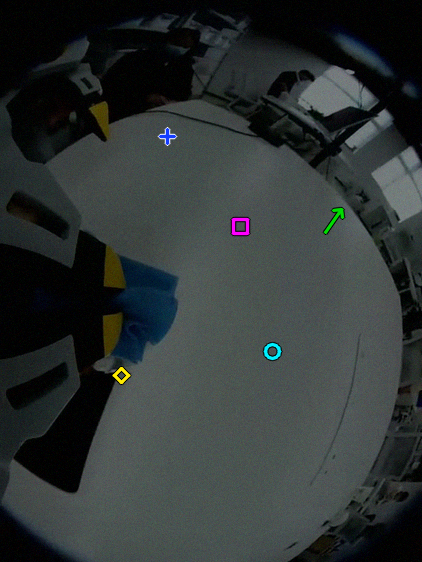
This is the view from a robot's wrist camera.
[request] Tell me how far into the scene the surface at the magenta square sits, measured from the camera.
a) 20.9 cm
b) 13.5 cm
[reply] a
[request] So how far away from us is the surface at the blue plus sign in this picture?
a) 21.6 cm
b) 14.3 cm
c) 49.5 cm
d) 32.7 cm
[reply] a
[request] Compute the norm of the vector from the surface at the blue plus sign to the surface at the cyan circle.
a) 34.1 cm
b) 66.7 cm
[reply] a
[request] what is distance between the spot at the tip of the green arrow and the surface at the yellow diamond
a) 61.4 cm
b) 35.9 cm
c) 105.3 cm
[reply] a
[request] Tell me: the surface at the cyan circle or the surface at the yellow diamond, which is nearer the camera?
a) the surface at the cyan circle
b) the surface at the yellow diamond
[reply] b
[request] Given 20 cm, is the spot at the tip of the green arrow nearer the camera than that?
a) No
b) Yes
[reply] a
